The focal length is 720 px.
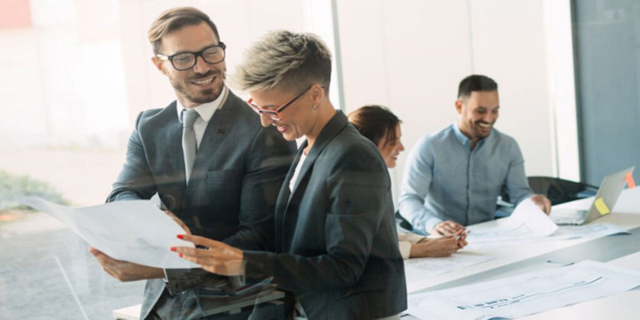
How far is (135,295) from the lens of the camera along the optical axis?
1.31 metres

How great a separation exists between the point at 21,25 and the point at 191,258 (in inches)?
21.8

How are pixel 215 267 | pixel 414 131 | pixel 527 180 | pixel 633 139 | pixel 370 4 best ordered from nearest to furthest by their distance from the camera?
pixel 215 267 < pixel 370 4 < pixel 414 131 < pixel 527 180 < pixel 633 139

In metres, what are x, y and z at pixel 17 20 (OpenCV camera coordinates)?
(-0.57, -0.26, 1.36)

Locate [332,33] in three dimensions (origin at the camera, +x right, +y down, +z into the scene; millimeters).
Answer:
(27, -284, 1604)

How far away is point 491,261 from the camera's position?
2000 millimetres

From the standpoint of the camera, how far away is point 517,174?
2.86 metres

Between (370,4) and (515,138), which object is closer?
(370,4)

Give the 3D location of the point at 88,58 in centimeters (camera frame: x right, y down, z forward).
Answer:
(-45, -20, 140)

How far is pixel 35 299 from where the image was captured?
1.36 m

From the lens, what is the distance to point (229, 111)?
135cm

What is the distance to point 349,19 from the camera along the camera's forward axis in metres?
1.78

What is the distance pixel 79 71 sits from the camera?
4.51ft

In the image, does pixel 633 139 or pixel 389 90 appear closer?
pixel 389 90

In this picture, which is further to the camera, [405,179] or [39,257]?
[405,179]

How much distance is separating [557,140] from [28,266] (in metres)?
3.04

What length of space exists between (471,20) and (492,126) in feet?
1.42

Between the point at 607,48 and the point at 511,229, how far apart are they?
1558 mm

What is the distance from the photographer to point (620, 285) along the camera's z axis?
1734 millimetres

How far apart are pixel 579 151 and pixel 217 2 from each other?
2.91 meters

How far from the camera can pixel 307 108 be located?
1375 millimetres

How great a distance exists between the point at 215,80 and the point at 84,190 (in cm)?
31

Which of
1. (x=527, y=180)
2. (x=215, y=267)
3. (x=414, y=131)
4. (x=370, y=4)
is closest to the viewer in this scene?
(x=215, y=267)
